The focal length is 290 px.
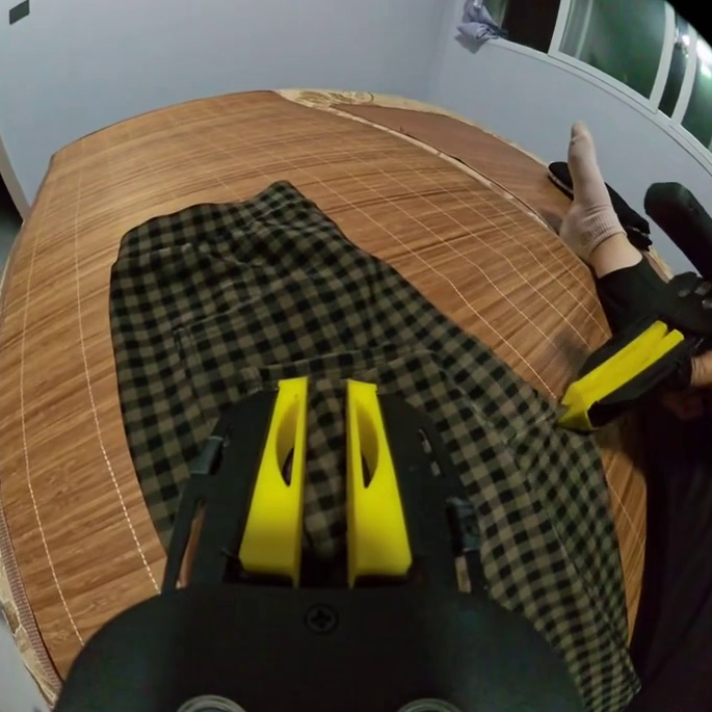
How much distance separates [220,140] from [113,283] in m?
0.53

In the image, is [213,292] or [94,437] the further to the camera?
[213,292]

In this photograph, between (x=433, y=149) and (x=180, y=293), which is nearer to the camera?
(x=180, y=293)

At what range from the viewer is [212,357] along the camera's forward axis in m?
0.18

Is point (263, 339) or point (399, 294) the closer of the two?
point (263, 339)

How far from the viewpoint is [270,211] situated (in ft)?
0.86

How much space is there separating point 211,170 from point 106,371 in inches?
15.48

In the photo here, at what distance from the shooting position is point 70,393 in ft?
0.53

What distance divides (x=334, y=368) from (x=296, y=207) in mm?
177

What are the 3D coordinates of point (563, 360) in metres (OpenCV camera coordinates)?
(0.238, -0.001, 0.291)

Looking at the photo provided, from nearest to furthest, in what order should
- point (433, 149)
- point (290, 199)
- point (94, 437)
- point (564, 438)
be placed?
point (94, 437), point (564, 438), point (290, 199), point (433, 149)

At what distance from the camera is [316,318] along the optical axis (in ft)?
0.69

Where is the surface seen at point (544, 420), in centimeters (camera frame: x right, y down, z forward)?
(15.4, 4.7, 20.9)

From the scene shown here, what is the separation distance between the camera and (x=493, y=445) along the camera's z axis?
183mm

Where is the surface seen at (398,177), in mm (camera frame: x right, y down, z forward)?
(80, -313, 466)

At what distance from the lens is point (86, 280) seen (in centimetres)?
22.9

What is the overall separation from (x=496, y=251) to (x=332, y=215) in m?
0.23

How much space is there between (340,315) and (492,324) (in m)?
0.17

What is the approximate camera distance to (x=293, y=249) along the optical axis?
0.782 ft

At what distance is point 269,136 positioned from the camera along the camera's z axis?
0.53 m

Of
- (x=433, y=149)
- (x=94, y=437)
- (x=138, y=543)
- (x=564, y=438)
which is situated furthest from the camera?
(x=433, y=149)

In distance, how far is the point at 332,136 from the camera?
22.32 inches

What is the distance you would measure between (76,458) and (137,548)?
82mm
